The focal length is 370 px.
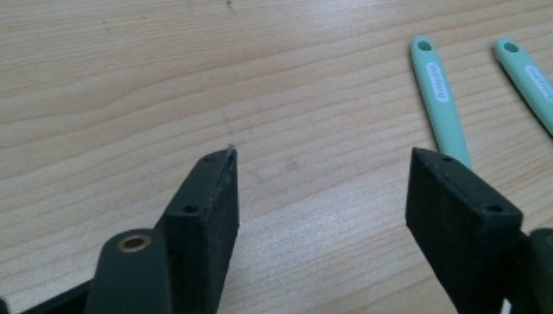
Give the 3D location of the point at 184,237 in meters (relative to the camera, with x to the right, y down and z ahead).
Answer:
(-0.018, 0.016, 0.071)

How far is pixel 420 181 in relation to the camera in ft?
0.304

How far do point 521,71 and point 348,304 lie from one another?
0.489ft

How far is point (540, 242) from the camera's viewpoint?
6.4 cm

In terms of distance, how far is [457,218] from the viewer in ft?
0.249

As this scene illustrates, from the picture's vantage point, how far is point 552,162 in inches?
6.65

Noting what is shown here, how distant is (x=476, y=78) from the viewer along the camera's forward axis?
18.8 centimetres

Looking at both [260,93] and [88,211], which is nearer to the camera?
[88,211]

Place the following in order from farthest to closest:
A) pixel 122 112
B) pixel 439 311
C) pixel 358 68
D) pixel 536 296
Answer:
1. pixel 358 68
2. pixel 122 112
3. pixel 439 311
4. pixel 536 296

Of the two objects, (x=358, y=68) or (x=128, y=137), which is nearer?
(x=128, y=137)

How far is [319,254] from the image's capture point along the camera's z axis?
139 mm

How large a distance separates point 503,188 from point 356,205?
6.9cm

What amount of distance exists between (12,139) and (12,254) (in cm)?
4.7

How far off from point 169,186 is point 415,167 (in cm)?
9.4

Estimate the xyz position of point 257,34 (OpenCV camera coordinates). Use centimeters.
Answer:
(-1.0, -6.3, 18.7)

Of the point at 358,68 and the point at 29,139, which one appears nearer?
the point at 29,139

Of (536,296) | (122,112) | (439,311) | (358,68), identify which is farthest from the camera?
(358,68)

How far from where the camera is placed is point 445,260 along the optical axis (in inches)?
3.23

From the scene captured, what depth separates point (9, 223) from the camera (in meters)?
0.133

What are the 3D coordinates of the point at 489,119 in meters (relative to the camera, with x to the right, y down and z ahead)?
(0.105, -0.019, 0.177)

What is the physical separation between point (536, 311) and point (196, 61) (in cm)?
15.8

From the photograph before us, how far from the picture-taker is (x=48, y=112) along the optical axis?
0.155m
